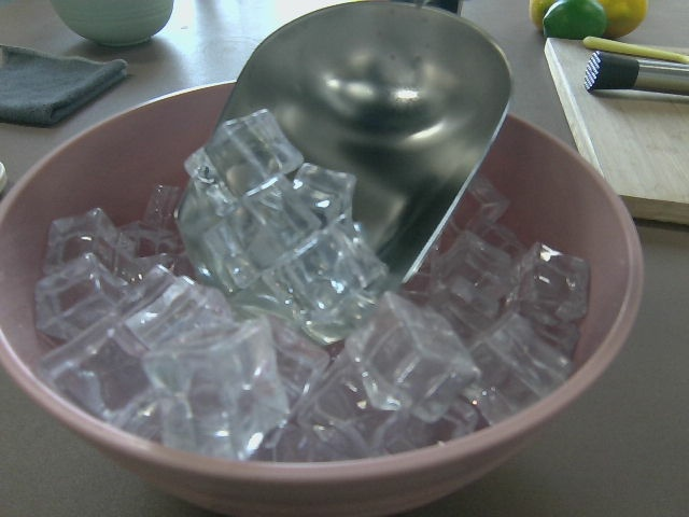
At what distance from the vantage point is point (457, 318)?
0.182 meters

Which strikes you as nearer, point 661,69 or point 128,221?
point 128,221

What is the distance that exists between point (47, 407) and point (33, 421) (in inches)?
4.67

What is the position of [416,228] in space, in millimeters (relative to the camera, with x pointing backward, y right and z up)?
(-184, 26, 12)

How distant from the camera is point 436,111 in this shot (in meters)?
0.205

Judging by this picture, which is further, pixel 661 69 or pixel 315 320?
pixel 661 69

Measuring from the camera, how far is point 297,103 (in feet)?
0.677

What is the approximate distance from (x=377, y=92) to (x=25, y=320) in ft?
0.506

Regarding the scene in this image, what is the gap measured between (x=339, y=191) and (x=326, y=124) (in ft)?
0.170

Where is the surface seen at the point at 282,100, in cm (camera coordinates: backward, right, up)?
(-20.5, -2.6, 6.6)

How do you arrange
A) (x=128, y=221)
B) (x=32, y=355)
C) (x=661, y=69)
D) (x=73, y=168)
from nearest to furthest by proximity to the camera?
(x=32, y=355)
(x=73, y=168)
(x=128, y=221)
(x=661, y=69)

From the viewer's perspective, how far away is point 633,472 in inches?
7.71

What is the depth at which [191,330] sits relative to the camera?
0.488ft

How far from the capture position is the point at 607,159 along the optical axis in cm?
35.0

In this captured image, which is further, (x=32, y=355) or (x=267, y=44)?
(x=267, y=44)

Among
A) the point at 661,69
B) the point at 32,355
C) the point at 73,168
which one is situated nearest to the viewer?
the point at 32,355

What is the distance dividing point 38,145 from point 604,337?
407 millimetres

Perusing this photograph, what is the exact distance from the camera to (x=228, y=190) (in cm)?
16.8

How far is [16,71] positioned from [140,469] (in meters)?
0.503

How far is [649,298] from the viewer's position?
270 millimetres

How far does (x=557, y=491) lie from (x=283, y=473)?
0.136 m

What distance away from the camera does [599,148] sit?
363 mm

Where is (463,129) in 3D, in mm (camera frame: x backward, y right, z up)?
(-195, 46, 51)
